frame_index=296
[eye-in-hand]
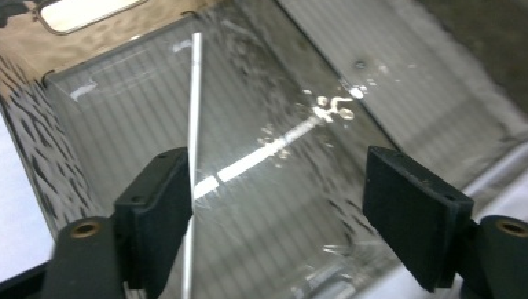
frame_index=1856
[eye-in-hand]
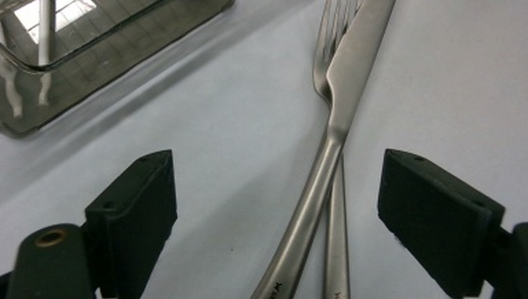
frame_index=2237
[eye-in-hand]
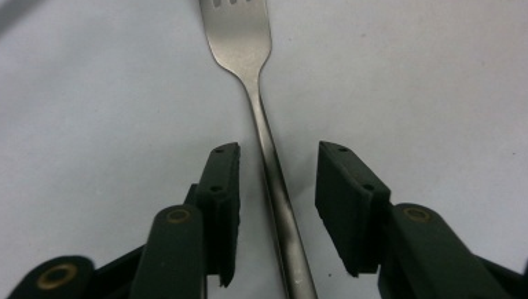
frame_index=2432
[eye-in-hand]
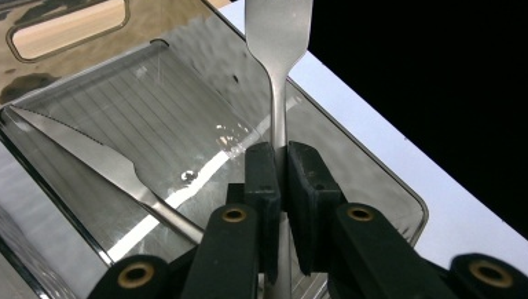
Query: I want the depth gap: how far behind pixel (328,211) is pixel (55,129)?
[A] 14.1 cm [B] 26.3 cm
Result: A
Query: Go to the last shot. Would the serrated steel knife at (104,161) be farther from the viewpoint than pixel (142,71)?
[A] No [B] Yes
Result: A
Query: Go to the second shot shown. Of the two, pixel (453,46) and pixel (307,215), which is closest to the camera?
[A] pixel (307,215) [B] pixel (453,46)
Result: A
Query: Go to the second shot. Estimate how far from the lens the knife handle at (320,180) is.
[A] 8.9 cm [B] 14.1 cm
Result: B
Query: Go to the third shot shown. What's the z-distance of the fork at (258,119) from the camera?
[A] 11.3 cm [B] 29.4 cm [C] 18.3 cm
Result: A
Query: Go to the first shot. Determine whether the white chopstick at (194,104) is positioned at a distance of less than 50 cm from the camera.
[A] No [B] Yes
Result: B
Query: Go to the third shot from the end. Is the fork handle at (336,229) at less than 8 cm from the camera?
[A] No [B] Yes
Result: A
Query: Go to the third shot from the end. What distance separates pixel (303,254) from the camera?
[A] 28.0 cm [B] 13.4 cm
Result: B
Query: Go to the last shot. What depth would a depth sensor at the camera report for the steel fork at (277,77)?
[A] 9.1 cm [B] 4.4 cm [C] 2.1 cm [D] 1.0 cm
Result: A
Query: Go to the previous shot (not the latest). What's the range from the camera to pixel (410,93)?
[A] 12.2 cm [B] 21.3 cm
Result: A
